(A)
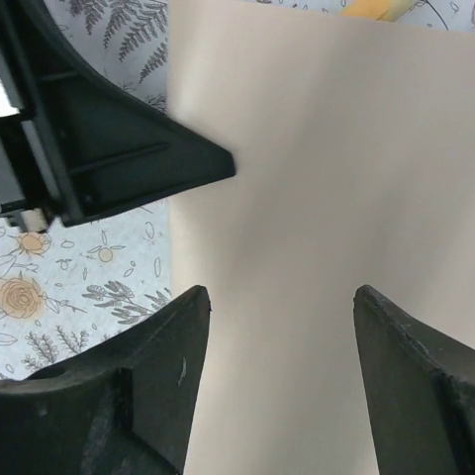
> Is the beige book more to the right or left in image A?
Right.
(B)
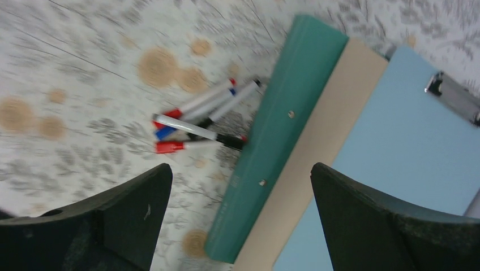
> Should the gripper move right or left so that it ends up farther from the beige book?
Left.
